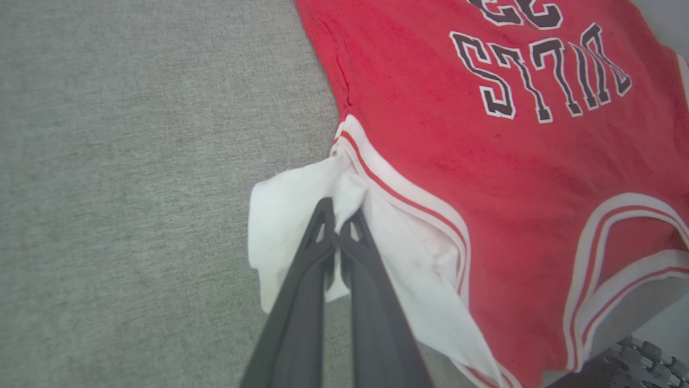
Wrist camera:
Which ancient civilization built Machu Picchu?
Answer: The Inca
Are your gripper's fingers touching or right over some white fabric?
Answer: Yes, they are.
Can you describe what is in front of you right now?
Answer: A red sports jersey with white-and-red striped trim and dark lettering lies on a grey surface, with the lettering upside down from my view. My dark gripper fingers are at a piece of white fabric by one of the jersey's trimmed openings. Some metallic-looking parts are visible in the bottom right corner.
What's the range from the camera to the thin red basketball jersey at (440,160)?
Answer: ~16.2cm
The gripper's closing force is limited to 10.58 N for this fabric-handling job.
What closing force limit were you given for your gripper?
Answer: 10.58 N
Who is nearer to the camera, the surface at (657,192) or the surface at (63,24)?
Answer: the surface at (63,24)
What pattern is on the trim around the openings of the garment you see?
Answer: White and red stripes
